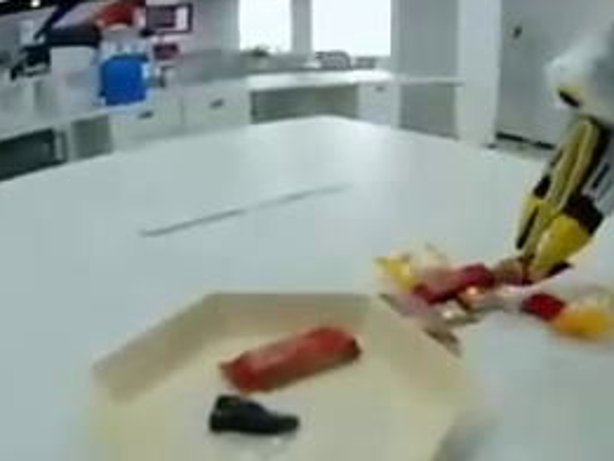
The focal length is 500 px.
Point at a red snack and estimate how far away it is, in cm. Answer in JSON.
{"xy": [271, 365], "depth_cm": 30.2}
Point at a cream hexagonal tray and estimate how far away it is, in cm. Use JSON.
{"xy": [379, 412], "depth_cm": 28.2}
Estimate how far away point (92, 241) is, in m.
0.549
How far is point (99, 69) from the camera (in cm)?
216.6
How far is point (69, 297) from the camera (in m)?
0.422
